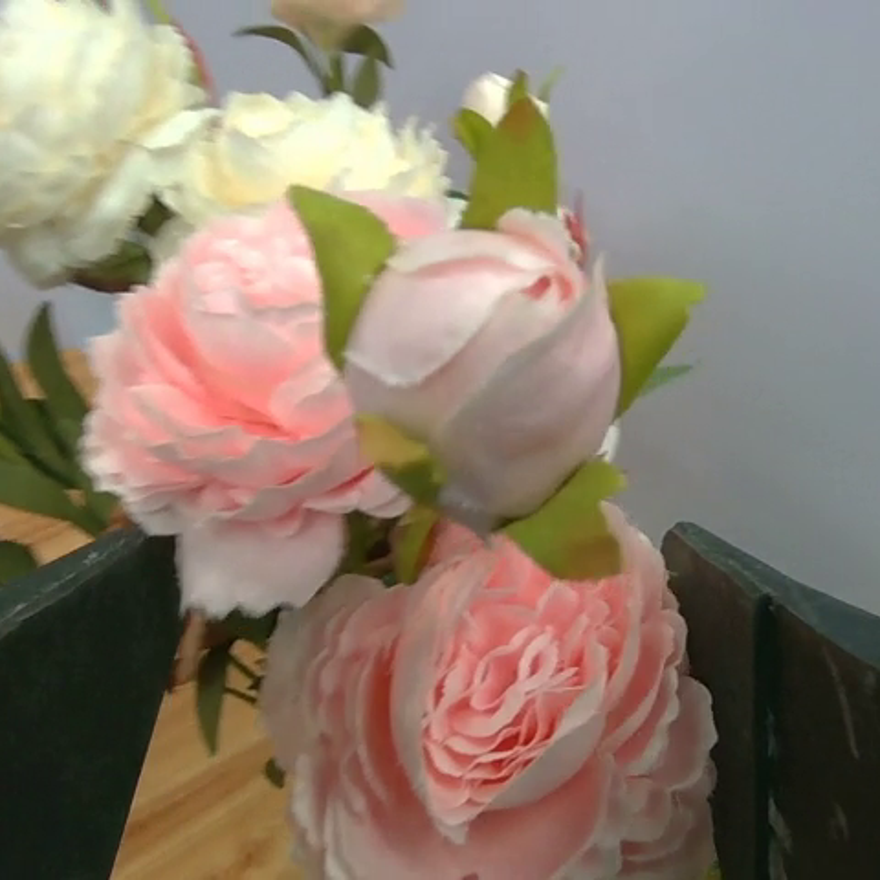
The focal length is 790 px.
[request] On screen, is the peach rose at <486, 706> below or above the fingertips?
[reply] Below
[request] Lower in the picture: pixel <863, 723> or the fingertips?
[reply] Pixel <863, 723>
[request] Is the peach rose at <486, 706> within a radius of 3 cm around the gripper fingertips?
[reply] No
